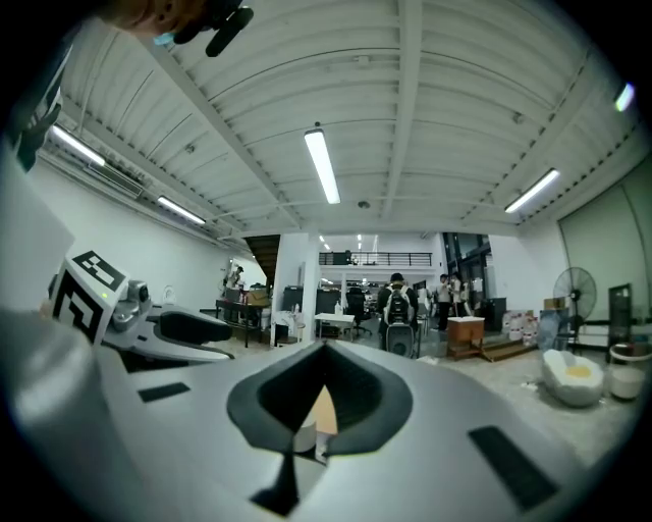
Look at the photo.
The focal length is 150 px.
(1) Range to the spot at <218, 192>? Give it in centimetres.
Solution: 244.0
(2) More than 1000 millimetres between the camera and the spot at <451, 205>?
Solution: yep
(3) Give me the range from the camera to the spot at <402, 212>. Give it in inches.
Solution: 113.3
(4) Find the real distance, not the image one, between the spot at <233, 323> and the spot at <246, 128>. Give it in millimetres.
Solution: 3605
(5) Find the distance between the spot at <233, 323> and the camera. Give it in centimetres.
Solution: 305.3
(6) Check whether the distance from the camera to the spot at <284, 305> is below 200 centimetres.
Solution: nope
